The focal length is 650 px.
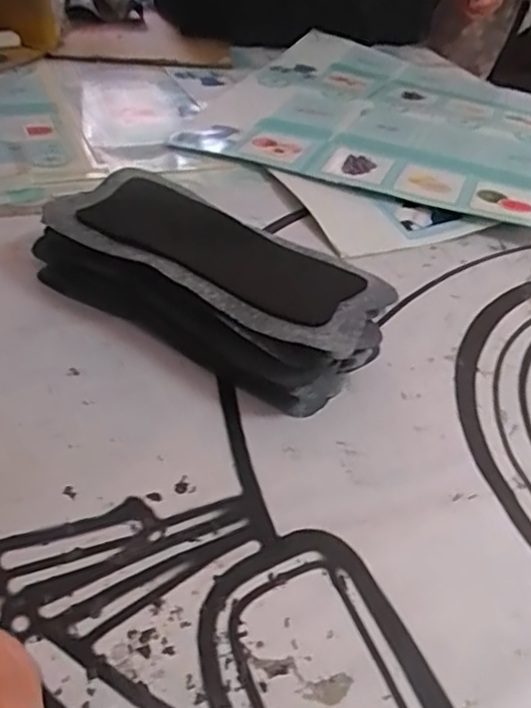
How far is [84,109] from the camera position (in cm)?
84.3

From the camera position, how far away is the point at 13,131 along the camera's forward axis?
2.247 feet

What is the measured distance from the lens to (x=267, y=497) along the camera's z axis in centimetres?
34.5

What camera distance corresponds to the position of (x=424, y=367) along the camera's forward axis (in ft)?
1.453

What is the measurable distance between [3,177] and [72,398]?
0.304 metres

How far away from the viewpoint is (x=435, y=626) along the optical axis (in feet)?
0.986

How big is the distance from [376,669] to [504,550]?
97mm

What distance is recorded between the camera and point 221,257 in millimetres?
458

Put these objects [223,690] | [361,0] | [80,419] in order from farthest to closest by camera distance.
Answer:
[361,0] > [80,419] > [223,690]

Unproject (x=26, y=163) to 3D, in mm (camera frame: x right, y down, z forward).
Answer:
(-229, -183, 621)

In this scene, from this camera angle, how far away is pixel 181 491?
0.343 meters

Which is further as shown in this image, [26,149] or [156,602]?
[26,149]

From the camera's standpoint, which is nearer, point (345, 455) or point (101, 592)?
point (101, 592)

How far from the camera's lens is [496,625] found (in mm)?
304

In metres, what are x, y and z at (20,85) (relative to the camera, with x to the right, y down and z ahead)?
(-0.307, -0.337, 0.814)

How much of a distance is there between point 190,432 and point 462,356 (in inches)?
7.90

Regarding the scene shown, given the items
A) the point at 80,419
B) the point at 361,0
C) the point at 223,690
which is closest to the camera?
the point at 223,690

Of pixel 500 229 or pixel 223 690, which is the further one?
pixel 500 229

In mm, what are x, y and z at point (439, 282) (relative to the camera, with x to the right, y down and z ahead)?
(138, -57, 521)

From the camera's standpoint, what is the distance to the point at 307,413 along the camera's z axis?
39.6cm

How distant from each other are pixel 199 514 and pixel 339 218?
0.334m

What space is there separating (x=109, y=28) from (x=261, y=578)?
3.122ft

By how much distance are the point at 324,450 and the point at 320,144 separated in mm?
405
